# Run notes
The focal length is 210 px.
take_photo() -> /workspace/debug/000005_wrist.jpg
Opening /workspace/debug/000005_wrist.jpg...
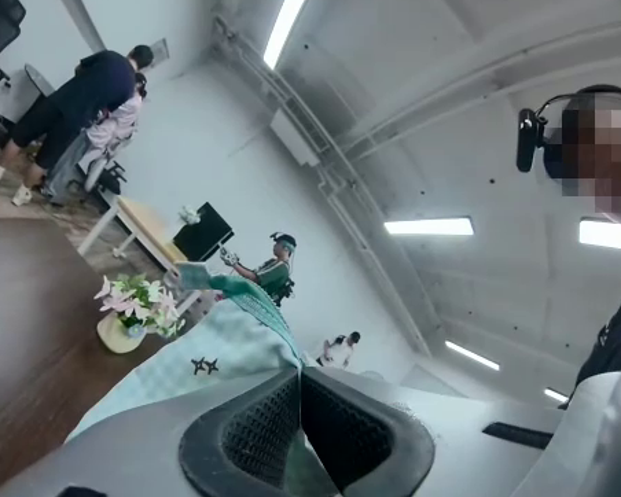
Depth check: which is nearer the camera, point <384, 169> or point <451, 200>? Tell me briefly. Should be point <451, 200>.
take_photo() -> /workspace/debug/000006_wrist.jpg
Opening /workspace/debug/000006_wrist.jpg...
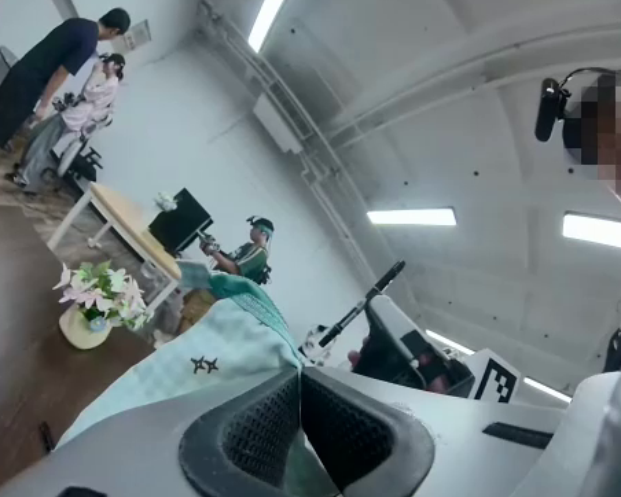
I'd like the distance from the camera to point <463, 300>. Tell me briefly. It's roughly 373 centimetres from the lens.
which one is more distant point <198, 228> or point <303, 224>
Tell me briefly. Point <303, 224>, I'd say.
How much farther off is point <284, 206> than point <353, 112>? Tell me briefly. It's 109 centimetres farther away.
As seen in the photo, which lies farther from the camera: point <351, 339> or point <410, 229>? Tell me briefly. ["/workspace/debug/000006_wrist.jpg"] Farther: point <351, 339>
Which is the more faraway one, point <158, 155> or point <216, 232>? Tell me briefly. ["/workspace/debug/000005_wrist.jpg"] point <158, 155>
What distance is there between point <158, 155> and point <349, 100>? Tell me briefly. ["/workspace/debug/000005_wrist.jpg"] It comes to 297 centimetres.
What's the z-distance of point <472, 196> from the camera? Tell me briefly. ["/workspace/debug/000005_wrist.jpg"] The camera is 237 centimetres from point <472, 196>.
